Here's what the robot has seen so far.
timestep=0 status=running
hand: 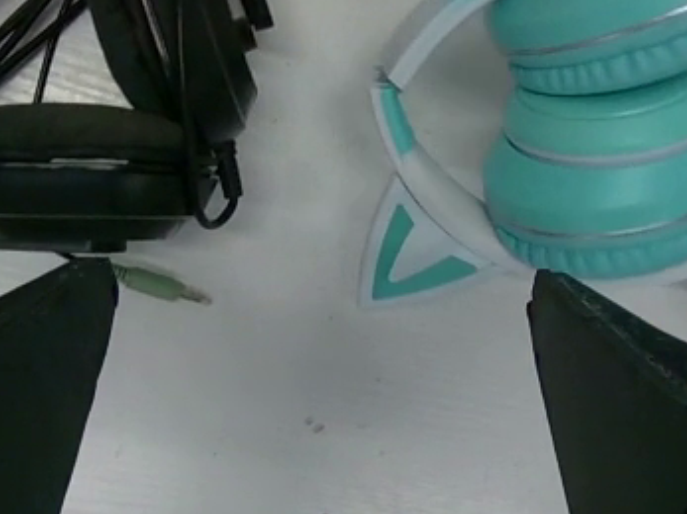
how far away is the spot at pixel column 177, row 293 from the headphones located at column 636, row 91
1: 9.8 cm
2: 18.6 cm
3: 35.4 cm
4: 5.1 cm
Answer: 2
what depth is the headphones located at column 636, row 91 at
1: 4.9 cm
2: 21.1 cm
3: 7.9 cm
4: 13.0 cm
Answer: 2
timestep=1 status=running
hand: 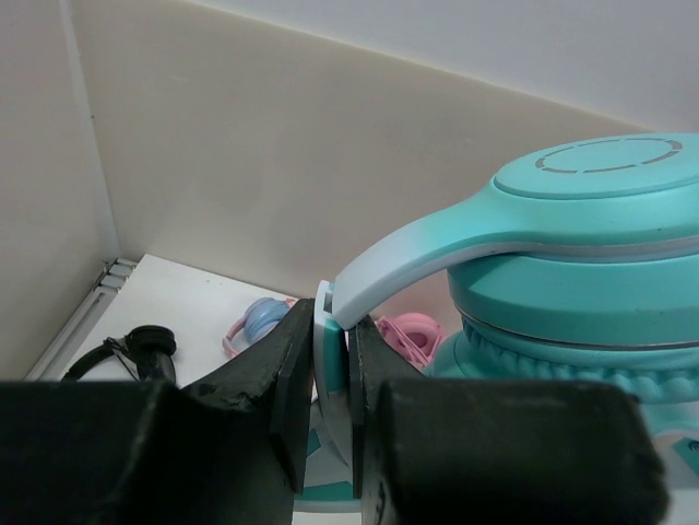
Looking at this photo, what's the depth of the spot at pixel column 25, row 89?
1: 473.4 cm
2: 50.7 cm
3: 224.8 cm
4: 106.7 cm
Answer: 2
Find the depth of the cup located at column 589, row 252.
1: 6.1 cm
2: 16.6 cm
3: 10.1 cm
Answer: 3
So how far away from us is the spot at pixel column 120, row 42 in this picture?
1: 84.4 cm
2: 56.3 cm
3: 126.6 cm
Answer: 2
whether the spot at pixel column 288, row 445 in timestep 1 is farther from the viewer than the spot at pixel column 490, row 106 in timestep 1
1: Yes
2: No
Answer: 2
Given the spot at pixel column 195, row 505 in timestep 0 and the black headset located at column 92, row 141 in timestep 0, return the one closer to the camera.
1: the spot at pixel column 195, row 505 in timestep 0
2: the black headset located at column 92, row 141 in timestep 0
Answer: 2
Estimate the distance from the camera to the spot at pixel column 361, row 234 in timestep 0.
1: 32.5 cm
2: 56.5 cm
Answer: 1
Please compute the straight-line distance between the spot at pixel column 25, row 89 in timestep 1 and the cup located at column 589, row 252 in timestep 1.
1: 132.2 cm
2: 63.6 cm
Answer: 2
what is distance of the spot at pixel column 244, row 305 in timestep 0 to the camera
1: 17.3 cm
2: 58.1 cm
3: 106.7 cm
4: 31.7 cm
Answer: 4
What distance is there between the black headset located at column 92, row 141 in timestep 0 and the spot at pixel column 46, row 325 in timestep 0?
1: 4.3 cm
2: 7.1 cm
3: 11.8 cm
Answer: 3
